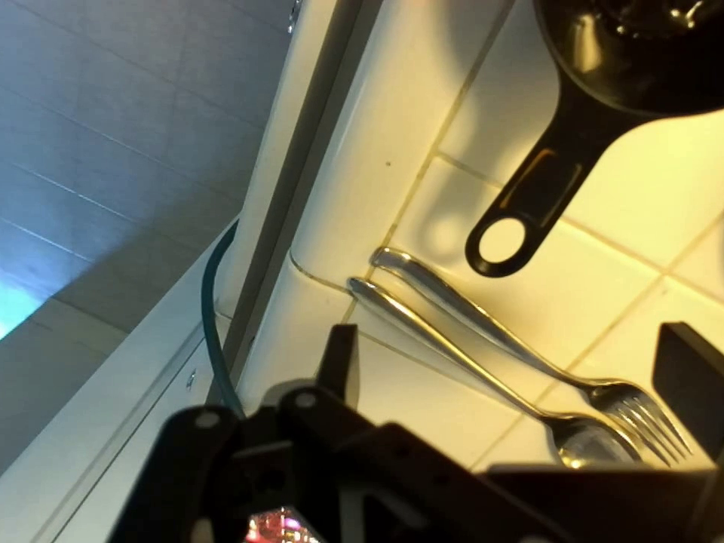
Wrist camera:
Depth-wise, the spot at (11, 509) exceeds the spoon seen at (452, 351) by 32.4 centimetres.
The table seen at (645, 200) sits 20.9 centimetres from the camera.
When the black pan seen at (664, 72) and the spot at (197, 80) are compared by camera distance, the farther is the spot at (197, 80).
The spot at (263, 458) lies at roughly 11.2 centimetres from the camera.
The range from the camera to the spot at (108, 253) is 168.3 centimetres.
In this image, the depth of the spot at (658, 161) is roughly 19.9 centimetres.
